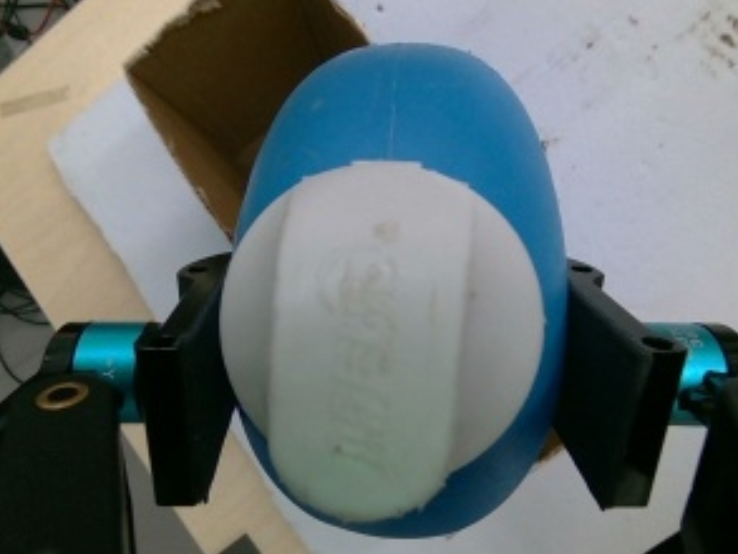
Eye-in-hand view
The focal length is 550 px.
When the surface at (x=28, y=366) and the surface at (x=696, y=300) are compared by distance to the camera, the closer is the surface at (x=696, y=300).
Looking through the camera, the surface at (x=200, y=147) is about 302mm away.
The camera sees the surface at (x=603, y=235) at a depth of 381mm.
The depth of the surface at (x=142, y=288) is 411mm.
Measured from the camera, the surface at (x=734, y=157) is 375mm away.
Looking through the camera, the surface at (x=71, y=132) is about 422mm away.
